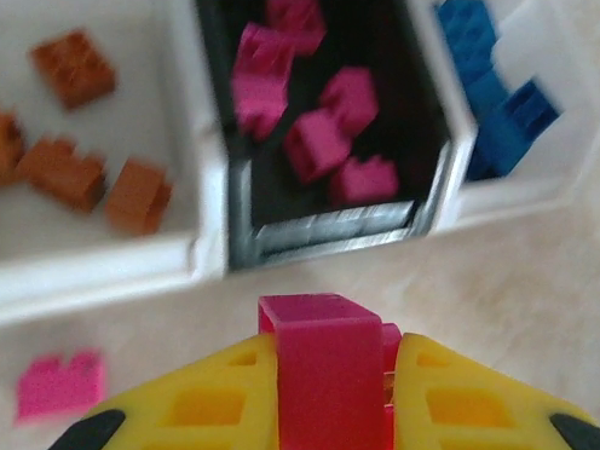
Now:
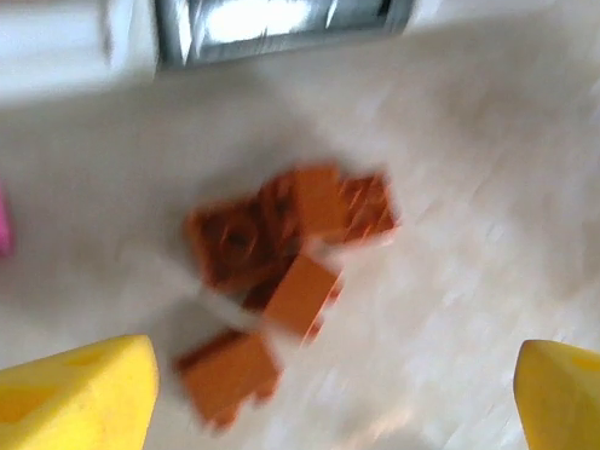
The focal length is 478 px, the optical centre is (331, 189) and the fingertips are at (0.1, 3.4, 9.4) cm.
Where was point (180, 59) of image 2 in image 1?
[243, 268]
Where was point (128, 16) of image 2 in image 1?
[207, 248]
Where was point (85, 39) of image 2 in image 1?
[175, 263]
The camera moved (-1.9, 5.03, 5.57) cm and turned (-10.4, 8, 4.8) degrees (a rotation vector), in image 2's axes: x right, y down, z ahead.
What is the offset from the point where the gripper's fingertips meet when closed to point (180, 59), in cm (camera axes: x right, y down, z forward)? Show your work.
In image 1: (243, 268)
Lens distortion: small
With the camera's turn undone = (243, 268) rotated by (10.4, -8, -4.8) degrees = (177, 192)
Shift in y = 192 - 59 = 133 px
Pixels from centre = 192 - 189 = 3 px
Depth = (focal length * move down - pixels from centre * move ahead) / shift = (478 * 5.03 - 3 * 5.57) / 133 = (2404.34 - 16.71) / 133 = 2387.63 / 133 = 18.0 cm
Right of the camera = (x - centre x) * depth / focal length = (180 - 331) * 18.0 / 478 = -5.7 cm
Down from the camera = (y - centre y) * depth / focal length = (59 - 189) * 18.0 / 478 = -4.9 cm
From the fingertips = (right, down, depth) - fingertips = (-5.7, -4.9, 18.0) - (0.1, 3.4, 9.4) = (-5.8, -8.3, 8.6) cm
Between the fingers? no
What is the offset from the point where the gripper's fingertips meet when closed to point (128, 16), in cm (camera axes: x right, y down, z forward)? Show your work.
In image 1: (207, 248)
Lens distortion: small
With the camera's turn undone = (207, 248) rotated by (10.4, -8, -4.8) degrees = (136, 175)
Shift in y = 175 - 16 = 159 px
Pixels from centre = 175 - 189 = -14 px
Depth = (focal length * move down - pixels from centre * move ahead) / shift = (478 * 5.03 - (-14) * 5.57) / 159 = (2404.34 - (-77.98)) / 159 = 2482.32 / 159 = 15.6 cm
Right of the camera = (x - centre x) * depth / focal length = (128 - 331) * 15.6 / 478 = -6.6 cm
Down from the camera = (y - centre y) * depth / focal length = (16 - 189) * 15.6 / 478 = -5.6 cm
From the fingertips = (right, down, depth) - fingertips = (-6.6, -5.6, 15.6) - (0.1, 3.4, 9.4) = (-6.7, -9.0, 6.2) cm
Between the fingers? no
